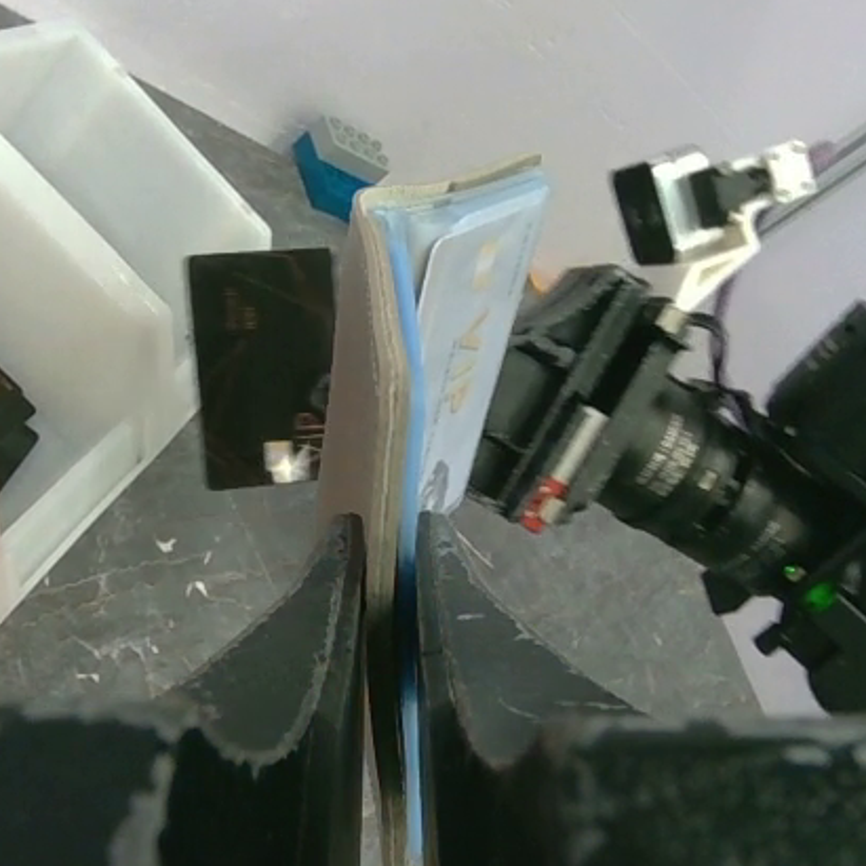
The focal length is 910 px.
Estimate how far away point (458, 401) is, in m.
0.212
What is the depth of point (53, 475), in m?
0.385
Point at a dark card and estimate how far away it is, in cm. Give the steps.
Location: (262, 293)
Opposite edges: (259, 253), (273, 483)
Size in pixels = sqrt((273 - 259)^2 + (483 - 253)^2) = 230 px
Real size ≈ 8.2 cm
Depth = focal length * real size / size in pixels = 910 * 8.2 / 230 = 32.4 cm
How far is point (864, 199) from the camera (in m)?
0.881
